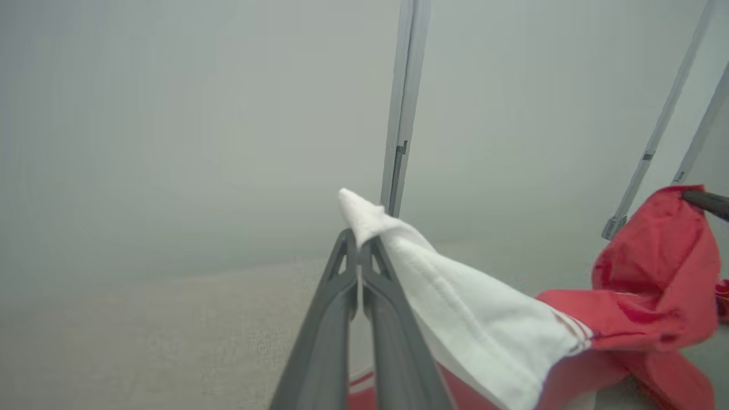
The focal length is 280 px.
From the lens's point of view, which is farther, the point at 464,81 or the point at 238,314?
the point at 464,81

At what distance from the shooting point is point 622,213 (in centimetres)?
110.1

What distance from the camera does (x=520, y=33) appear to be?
2.220 feet

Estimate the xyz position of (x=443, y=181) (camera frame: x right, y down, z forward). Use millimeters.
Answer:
(222, -100, 793)

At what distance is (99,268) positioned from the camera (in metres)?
0.583

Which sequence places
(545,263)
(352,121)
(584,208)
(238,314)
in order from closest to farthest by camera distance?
(238,314) < (545,263) < (352,121) < (584,208)

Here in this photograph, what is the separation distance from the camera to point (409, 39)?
0.609 meters

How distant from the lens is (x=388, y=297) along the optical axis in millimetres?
72

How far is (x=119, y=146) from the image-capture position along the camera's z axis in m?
0.510

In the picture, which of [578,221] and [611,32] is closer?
[611,32]

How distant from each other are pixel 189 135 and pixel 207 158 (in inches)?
2.06

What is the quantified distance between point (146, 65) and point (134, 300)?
16.13 inches

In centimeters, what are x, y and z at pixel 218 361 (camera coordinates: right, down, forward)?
(-14.1, 14.0, 26.1)

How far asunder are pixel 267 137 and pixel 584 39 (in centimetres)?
88.4

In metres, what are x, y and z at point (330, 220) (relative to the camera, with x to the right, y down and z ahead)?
(-0.091, 0.011, 0.722)

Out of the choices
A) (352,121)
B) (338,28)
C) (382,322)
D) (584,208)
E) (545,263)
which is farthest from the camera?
(584,208)

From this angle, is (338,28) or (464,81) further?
(464,81)

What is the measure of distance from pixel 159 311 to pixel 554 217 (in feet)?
3.823

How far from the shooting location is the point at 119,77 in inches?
18.44

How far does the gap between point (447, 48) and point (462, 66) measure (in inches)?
2.35

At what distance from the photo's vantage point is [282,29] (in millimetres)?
521

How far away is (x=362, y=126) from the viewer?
0.650 m

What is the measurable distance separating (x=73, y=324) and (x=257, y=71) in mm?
488
